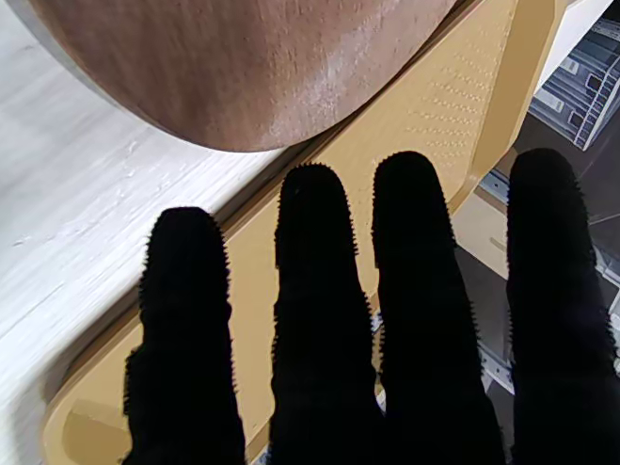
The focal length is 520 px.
Prompt: Could you tell me how far apart the spot at (37, 63) and the spot at (98, 418) really are? Measure in centimetres.
Response: 14.9 centimetres

Prompt: Determine whether the spot at (98, 418) or the spot at (37, 63) is closer to the camera.
Response: the spot at (37, 63)

Prompt: Tell me how far into the scene the spot at (113, 21) sits, measured from the camera. Measure in centimetres.
Response: 10.9 centimetres

Prompt: Measure how far the spot at (398, 36) and the spot at (519, 79) are from each other. Measure in centimetres.
Response: 22.5 centimetres

Prompt: What's nearer the camera in this picture, the spot at (519, 79) or the spot at (398, 36)?
Response: the spot at (398, 36)

Prompt: Please estimate how far the spot at (31, 107) lies from the spot at (113, 21). Measure in centimetres.
Response: 3.3 centimetres

Prompt: Depth to the spot at (67, 349), please. Measure in centimetres.
Response: 18.1 centimetres

